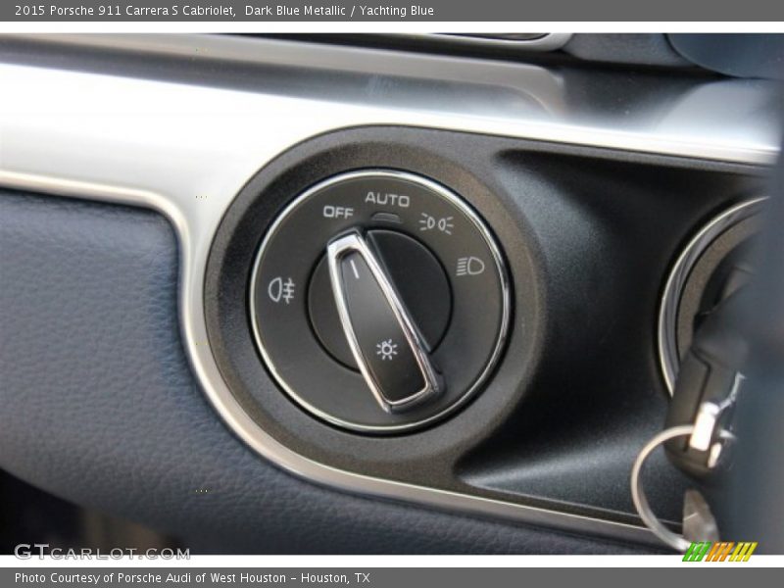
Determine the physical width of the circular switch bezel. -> 2.4 inches
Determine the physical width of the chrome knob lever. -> 0.6 inches
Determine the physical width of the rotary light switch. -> 2.3 inches
